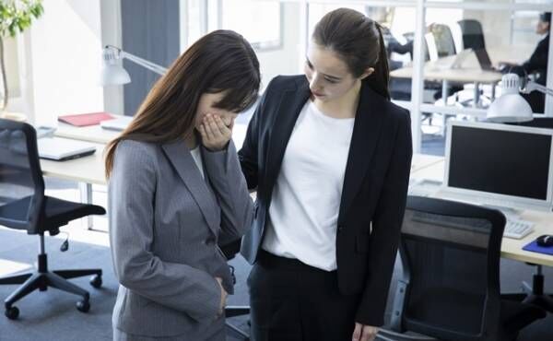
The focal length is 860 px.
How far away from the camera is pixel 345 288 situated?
2133 millimetres

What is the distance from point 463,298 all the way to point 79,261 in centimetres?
248

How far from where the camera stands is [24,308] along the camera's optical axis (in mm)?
4230

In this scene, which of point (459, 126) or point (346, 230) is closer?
point (346, 230)

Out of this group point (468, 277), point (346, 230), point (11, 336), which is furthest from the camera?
point (11, 336)

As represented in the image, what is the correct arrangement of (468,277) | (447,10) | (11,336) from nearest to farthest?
(468,277) < (11,336) < (447,10)

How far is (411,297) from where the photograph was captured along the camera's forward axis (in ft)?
10.8

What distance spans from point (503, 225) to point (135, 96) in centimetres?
425

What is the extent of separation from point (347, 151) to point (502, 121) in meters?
1.65

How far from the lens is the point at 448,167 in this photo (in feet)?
12.2

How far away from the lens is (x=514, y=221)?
11.4ft

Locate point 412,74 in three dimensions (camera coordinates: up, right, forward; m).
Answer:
(0.67, 0.94, 5.91)

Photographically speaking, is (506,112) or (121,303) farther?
(506,112)

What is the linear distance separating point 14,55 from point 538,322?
5023 mm

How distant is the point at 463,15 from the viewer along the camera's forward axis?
5672 mm

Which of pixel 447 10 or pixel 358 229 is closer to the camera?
pixel 358 229

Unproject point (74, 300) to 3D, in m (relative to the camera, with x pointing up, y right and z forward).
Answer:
(-0.66, -1.03, 4.34)

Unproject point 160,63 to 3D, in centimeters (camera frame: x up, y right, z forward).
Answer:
(83, -90, 663)

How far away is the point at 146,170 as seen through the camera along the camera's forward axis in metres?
1.73

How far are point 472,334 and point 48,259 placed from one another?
2.69 metres

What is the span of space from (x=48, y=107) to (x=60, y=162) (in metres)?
2.61

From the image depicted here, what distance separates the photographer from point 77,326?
13.2 feet

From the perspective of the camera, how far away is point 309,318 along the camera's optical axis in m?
2.17
